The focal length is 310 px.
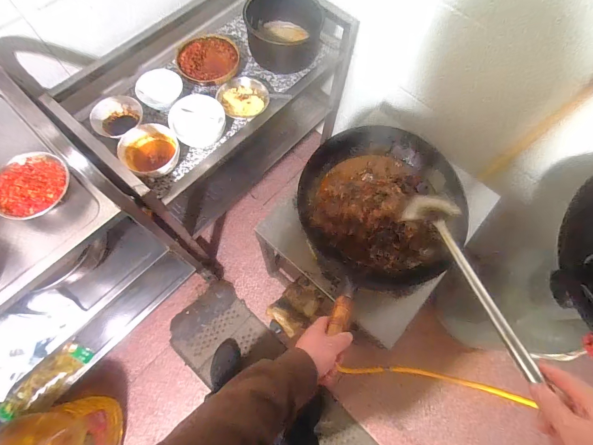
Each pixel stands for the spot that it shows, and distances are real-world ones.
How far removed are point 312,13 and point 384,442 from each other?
5.053 feet

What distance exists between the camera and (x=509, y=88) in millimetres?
919

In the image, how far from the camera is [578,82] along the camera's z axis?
2.562 feet

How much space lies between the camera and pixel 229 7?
108.3 cm

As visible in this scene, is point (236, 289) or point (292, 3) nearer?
point (292, 3)

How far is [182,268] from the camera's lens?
115.6 cm

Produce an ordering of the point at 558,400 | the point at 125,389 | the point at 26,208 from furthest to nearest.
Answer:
the point at 125,389 → the point at 26,208 → the point at 558,400

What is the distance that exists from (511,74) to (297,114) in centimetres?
76.2

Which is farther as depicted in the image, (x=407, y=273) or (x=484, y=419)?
(x=484, y=419)

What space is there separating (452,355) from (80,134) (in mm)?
1459

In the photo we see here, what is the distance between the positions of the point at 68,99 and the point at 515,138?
1.31 m

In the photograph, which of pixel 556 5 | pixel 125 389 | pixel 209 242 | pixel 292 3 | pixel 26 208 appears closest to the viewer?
pixel 26 208

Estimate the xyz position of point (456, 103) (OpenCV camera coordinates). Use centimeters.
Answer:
(54.1, -40.3, 104.0)

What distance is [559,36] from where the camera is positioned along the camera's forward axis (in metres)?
0.78

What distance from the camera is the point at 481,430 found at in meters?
1.20

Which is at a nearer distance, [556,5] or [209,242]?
[556,5]

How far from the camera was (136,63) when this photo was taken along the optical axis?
0.98 meters

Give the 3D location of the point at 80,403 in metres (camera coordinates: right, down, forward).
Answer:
(-0.750, 0.626, 1.060)

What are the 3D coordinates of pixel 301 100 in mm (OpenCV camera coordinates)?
(20, -516, 1301)

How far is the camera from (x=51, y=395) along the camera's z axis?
3.336ft

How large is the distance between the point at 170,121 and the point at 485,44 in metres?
0.94

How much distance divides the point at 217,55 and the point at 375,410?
1426 millimetres

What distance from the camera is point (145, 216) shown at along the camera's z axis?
0.84 metres
